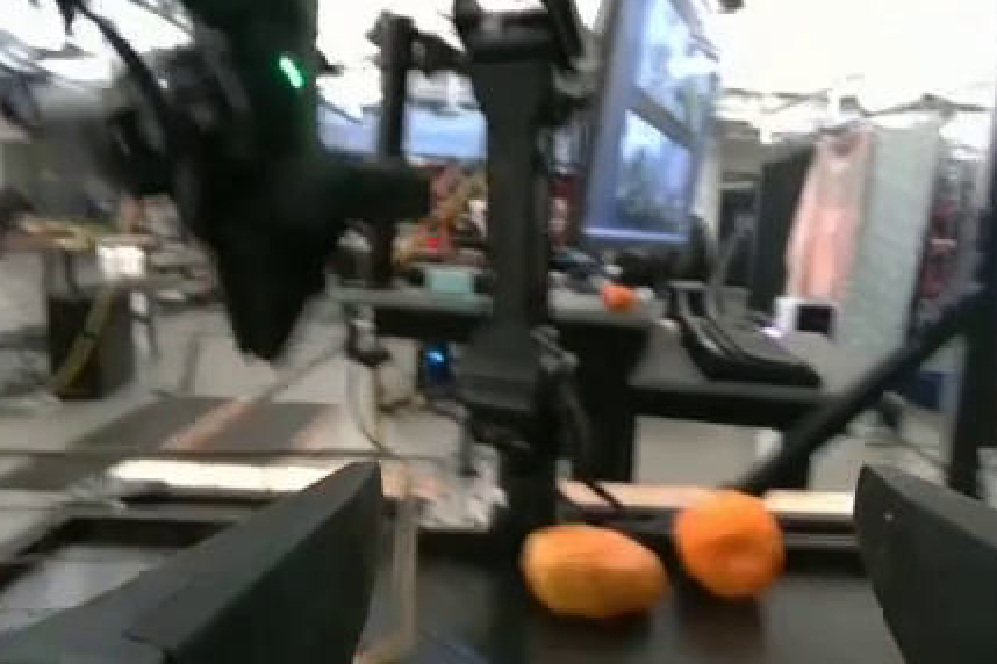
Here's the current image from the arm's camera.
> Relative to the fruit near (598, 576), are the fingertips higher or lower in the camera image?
Higher
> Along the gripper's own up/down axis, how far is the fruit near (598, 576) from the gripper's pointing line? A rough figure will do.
Down by 25 centimeters
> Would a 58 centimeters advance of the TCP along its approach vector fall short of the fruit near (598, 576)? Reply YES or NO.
NO
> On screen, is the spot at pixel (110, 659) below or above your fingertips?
Below
